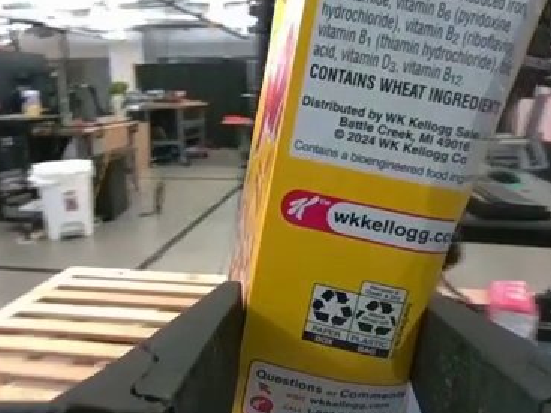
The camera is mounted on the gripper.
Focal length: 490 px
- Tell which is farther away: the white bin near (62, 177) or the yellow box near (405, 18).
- The white bin
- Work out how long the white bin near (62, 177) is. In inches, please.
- 23.7 inches
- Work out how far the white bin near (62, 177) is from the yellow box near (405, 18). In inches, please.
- 157.4 inches
